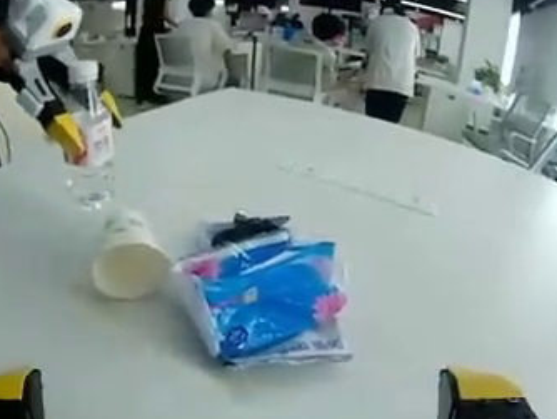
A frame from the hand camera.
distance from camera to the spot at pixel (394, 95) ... 2.59 m
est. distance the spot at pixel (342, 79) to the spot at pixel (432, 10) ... 3.52 m
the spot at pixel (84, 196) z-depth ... 0.36 m
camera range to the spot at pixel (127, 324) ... 0.29 m
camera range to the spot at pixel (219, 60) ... 2.77 m
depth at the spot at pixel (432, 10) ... 4.68 m
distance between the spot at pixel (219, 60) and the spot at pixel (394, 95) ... 1.47 m
